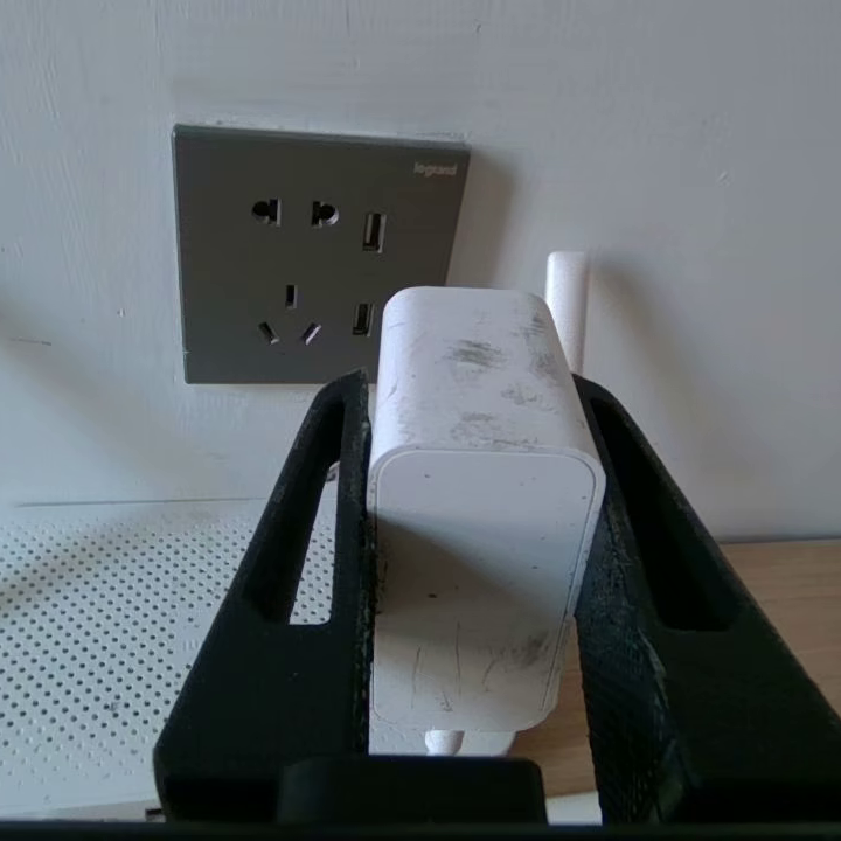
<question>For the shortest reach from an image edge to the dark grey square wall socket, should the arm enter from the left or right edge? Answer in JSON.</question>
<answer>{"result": "left"}</answer>
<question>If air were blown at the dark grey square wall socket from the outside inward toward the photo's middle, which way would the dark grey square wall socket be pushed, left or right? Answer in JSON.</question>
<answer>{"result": "right"}</answer>
